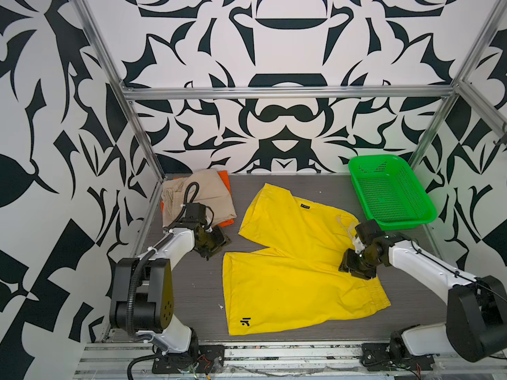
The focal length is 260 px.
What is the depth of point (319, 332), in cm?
80.4
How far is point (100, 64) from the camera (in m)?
0.862
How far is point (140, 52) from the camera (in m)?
0.861
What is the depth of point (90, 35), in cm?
80.0
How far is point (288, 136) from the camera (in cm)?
113.9
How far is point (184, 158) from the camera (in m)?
1.212
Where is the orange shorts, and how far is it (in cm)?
(177, 178), 115.6 cm
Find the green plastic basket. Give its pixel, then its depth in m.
(391, 196), 1.161 m
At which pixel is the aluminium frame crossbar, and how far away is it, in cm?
(297, 93), 95.6 cm
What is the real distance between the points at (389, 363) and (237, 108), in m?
0.995
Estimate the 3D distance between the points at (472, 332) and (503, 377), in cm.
51.5
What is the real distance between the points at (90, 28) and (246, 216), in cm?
79.3
